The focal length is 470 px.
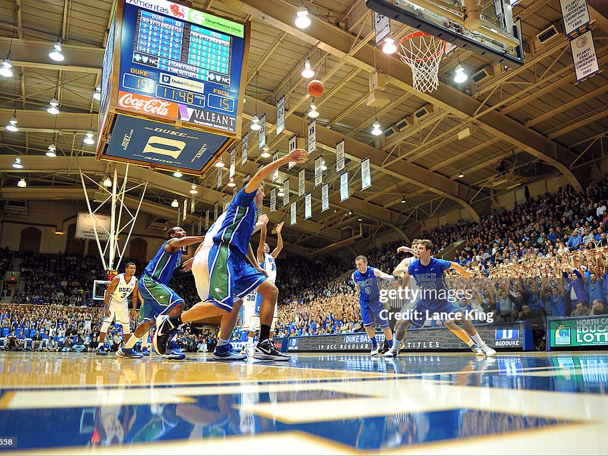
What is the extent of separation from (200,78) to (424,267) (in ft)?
14.7

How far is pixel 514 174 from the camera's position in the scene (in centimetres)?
1961

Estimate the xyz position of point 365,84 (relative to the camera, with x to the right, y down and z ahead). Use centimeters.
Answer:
(187, -437, 1419)

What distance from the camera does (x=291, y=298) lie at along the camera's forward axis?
1073 inches

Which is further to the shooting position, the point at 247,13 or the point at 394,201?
the point at 394,201

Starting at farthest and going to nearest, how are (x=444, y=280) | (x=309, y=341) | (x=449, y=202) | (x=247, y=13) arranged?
(x=449, y=202), (x=309, y=341), (x=247, y=13), (x=444, y=280)

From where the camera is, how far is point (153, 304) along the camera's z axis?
5607 millimetres

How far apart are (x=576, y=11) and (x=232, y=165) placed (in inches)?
418

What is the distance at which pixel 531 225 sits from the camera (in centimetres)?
1637

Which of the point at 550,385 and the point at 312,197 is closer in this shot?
the point at 550,385

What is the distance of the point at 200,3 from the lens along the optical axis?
11.5 meters

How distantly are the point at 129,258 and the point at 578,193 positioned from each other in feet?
88.6

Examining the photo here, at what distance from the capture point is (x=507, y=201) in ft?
69.4

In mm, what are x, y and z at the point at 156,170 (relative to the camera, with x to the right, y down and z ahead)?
(-6846, -2665, 21601)

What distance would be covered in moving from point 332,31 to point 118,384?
1094 cm

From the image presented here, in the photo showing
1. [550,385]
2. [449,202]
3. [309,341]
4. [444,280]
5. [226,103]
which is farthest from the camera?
[449,202]

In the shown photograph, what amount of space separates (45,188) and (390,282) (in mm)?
23628

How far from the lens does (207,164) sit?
25.9 feet

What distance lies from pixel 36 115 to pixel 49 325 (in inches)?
308

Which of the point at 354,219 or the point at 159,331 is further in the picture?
the point at 354,219

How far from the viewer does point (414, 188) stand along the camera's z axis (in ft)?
73.1

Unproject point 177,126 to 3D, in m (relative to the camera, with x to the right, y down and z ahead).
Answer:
(-1.89, -1.51, 6.93)

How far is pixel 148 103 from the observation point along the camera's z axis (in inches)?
266
